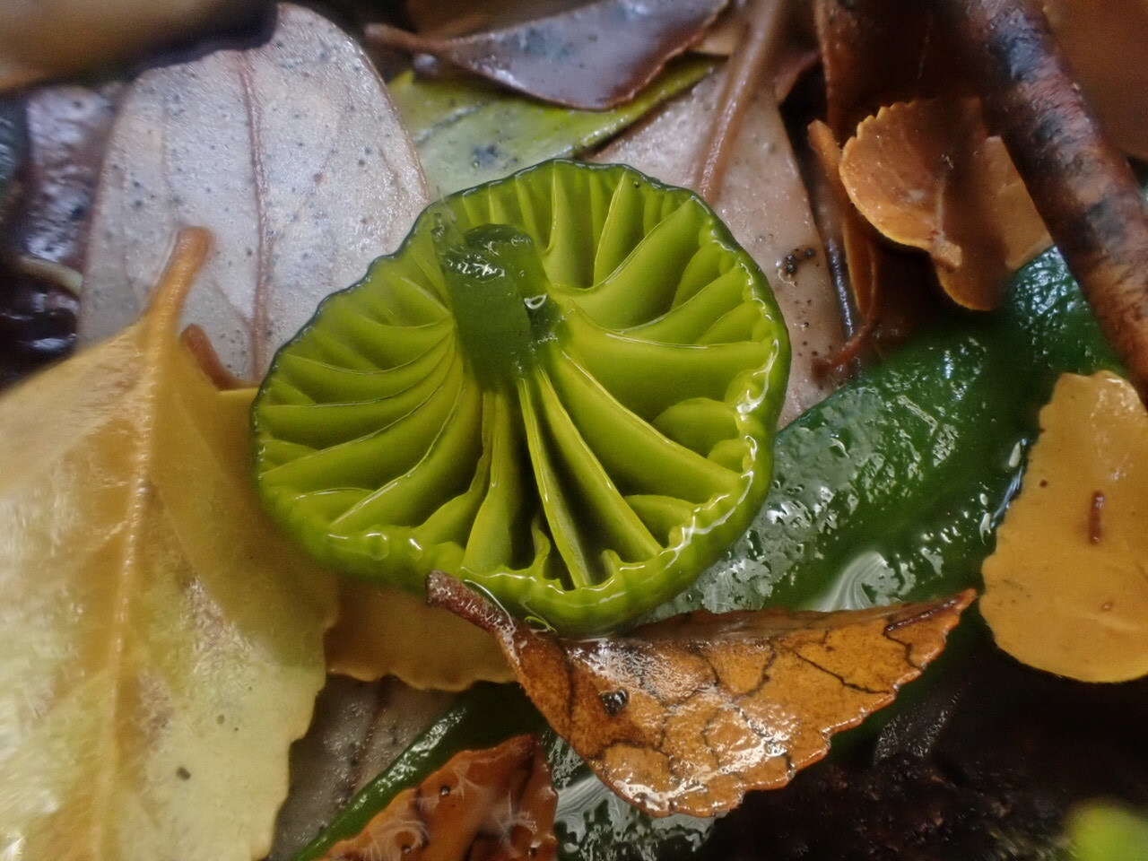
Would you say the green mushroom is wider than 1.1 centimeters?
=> yes
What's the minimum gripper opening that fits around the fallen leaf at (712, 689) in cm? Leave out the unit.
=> 0.8
